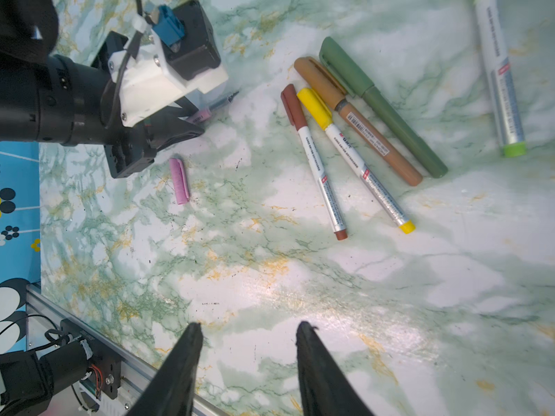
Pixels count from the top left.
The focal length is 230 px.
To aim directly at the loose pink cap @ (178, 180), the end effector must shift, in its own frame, down.
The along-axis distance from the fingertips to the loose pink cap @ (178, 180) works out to 21.2 cm.
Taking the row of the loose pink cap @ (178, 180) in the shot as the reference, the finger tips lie below it.
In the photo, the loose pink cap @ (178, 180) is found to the left of the gripper.
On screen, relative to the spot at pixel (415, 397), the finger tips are higher.
